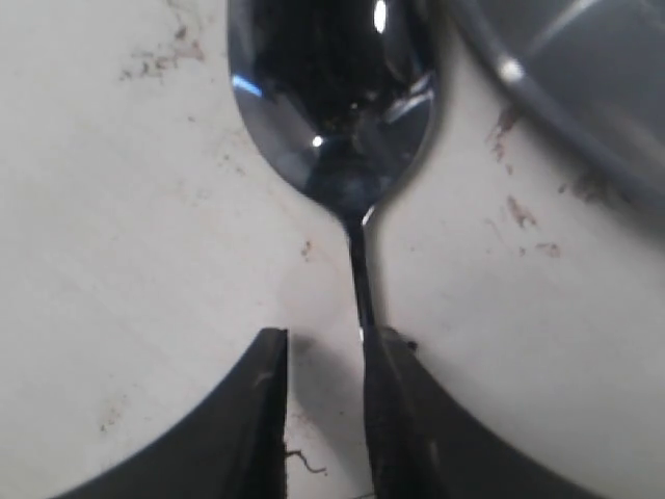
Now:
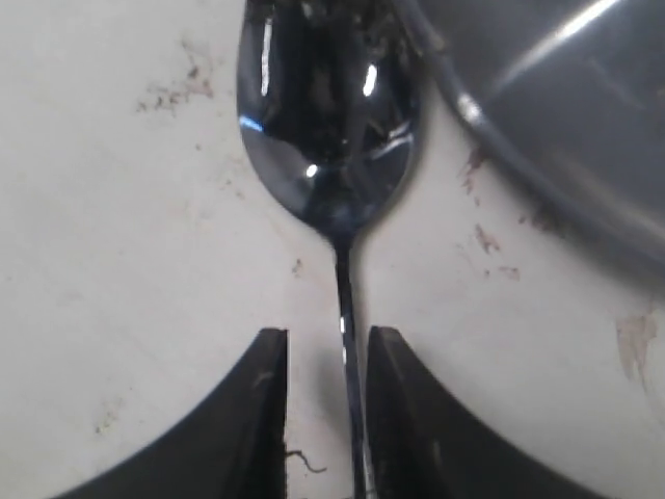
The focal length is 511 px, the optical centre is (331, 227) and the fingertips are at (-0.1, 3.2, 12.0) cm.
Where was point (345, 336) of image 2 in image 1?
[362, 321]
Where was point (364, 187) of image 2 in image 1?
[378, 157]
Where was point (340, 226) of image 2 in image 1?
[352, 202]
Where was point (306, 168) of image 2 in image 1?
[311, 138]
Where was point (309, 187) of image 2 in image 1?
[315, 159]
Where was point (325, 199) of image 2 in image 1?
[334, 172]
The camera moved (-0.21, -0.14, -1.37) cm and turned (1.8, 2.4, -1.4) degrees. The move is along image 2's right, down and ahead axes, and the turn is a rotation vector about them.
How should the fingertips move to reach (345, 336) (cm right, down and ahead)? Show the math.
Match in image 1: (362, 321)
Lens distortion: small
With the camera's turn undone = (362, 321) rotated by (-1.8, -2.4, 1.4) degrees = (338, 338)
Disparity in x = 338 - 345 = -7 px, too small to triangulate
Depth by eye ≈ 13.3 cm
Right of the camera = (x - centre x) · depth / focal length = (345 - 331) · 13.3 / 511 = 0.4 cm
Down from the camera = (y - centre y) · depth / focal length = (336 - 227) · 13.3 / 511 = 2.8 cm
Offset = (right, down, depth) - fingertips = (0.4, 2.8, 13.3) - (-0.1, 3.2, 12.0) = (0.5, -0.4, 1.3) cm
Between the fingers? maybe
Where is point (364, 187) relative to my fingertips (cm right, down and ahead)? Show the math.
Match in image 1: (378, 157)
Lens distortion: small
With the camera's turn undone = (378, 157) rotated by (-1.8, -2.4, 1.4) degrees = (358, 174)
Disparity in y = 174 - 187 = -13 px
Pixels from centre = 174 - 227 = -53 px
Depth = (focal length · move down - pixels from centre · move ahead) / disparity = (511 · (-0.14) - (-53) · (-1.37)) / (-13) = (-71.54 - 72.61) / (-13) = -144.15 / (-13) = 11.1 cm
Right of the camera = (x - centre x) · depth / focal length = (364 - 331) · 11.1 / 511 = 0.7 cm
Down from the camera = (y - centre y) · depth / focal length = (187 - 227) · 11.1 / 511 = -0.9 cm
Offset = (right, down, depth) - fingertips = (0.7, -0.9, 11.1) - (-0.1, 3.2, 12.0) = (0.8, -4.1, -0.9) cm
Between the fingers? no
